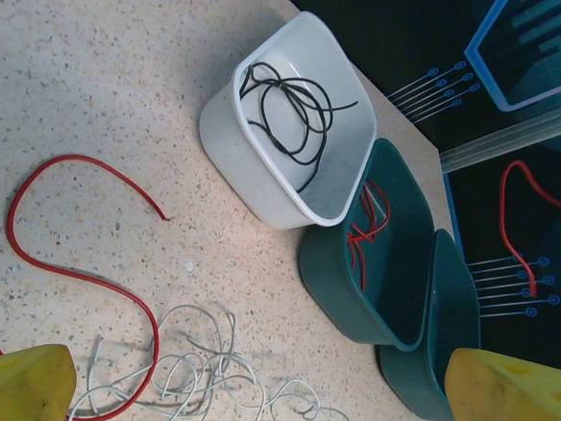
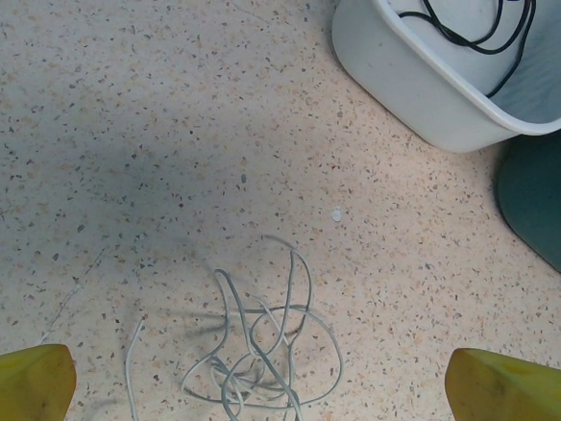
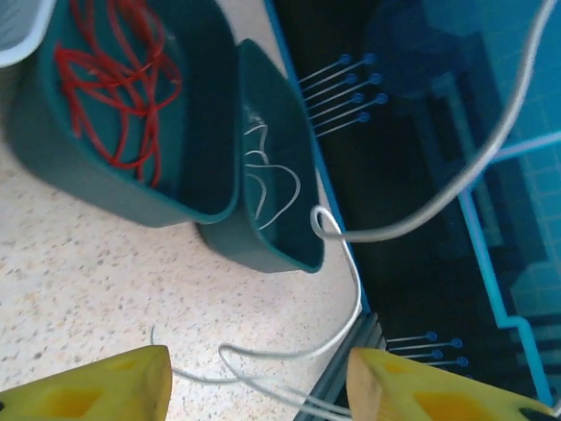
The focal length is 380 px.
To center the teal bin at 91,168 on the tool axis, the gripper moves 9.2 centimeters to the left and 1.0 centimeters up.
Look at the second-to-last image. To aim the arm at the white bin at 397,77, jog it 8.4 centimeters to the right and 5.3 centimeters up.
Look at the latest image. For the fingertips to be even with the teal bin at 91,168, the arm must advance 12.7 centimeters.
